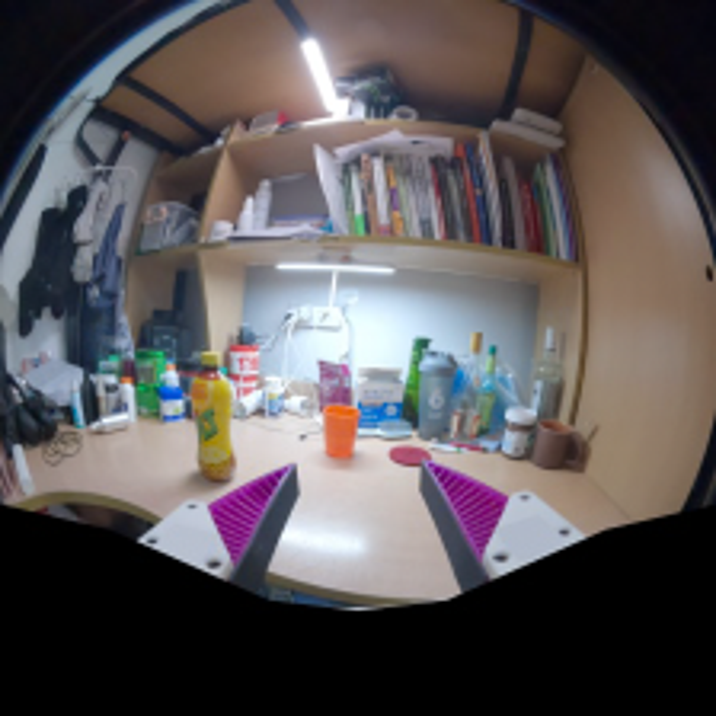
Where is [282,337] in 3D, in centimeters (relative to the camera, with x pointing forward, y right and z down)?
(100.5, -28.4, -7.1)

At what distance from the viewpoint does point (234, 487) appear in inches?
14.93

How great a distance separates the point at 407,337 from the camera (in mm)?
970

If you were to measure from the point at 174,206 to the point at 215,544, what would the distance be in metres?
0.933

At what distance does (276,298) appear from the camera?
100.0cm

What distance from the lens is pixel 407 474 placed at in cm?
48.6

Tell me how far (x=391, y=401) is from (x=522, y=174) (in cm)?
81.9

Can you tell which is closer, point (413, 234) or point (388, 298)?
point (413, 234)

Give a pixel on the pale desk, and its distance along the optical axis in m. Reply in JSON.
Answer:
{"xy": [321, 529], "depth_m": 0.316}

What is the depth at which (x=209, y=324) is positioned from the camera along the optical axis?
737 mm

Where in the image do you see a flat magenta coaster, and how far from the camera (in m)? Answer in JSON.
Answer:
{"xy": [413, 458], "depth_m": 0.550}

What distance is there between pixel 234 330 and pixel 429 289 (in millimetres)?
691

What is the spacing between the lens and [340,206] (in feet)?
2.076

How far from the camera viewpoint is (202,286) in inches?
27.15

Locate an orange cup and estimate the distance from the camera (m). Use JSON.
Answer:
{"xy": [340, 426], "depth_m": 0.531}

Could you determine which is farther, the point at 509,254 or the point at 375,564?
the point at 509,254

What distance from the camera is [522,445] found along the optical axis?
53.3cm

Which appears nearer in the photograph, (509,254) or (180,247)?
(509,254)

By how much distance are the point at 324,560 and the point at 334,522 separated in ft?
0.260

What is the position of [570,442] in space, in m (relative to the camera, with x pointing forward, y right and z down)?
(0.514, 0.521, 0.213)

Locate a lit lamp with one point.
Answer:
[337, 270]
